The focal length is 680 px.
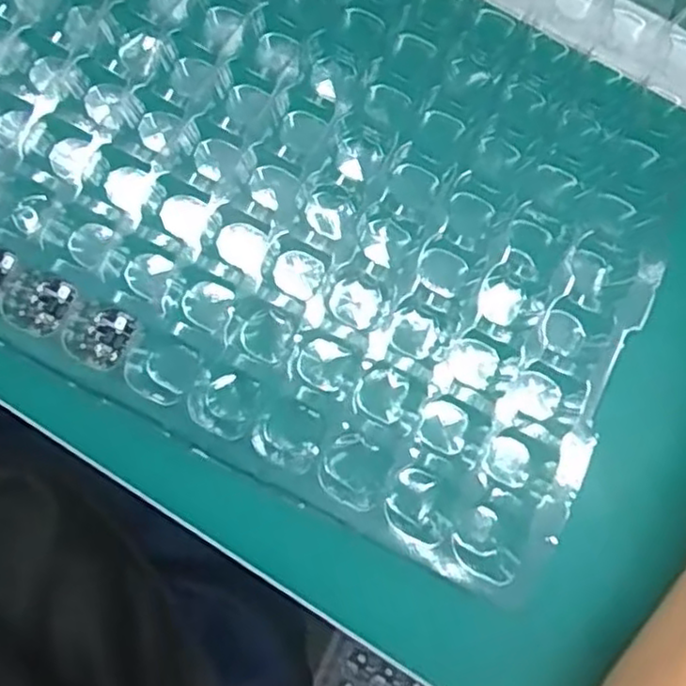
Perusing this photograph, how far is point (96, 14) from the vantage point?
12.21 inches

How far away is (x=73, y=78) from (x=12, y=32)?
0.118 feet

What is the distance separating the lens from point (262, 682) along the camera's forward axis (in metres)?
0.467

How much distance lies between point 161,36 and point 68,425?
0.195 meters

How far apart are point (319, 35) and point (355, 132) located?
55 mm

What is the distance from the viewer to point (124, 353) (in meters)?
0.315

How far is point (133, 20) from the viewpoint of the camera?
0.313m

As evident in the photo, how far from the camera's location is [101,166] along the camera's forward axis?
31.5 centimetres

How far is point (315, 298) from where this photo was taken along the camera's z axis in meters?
0.327

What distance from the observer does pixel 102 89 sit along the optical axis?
318mm

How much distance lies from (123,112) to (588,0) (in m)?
0.248

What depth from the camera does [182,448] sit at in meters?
0.324

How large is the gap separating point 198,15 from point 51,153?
0.333 ft

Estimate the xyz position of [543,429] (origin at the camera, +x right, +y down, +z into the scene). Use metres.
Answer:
(0.090, 0.035, 0.325)

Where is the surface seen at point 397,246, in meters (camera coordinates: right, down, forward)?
(0.026, -0.050, 0.335)

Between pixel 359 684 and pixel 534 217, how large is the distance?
2.003 feet

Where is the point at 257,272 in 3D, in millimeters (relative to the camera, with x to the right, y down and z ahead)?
(-42, -37, 326)

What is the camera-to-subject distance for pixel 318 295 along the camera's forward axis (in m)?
0.327
